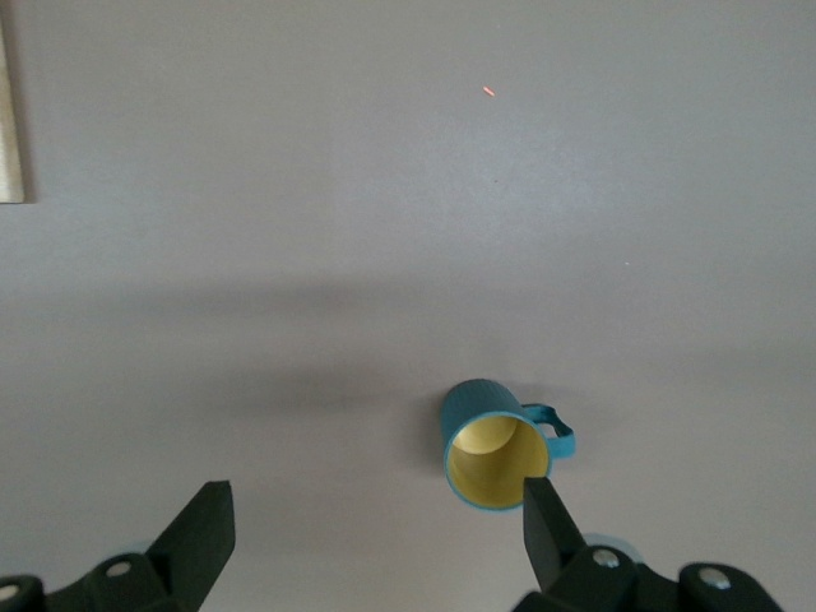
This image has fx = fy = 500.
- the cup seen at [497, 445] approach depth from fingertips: 28.7 centimetres
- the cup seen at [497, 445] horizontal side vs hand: right
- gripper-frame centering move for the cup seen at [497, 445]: right 9.5 centimetres, down 10.3 centimetres
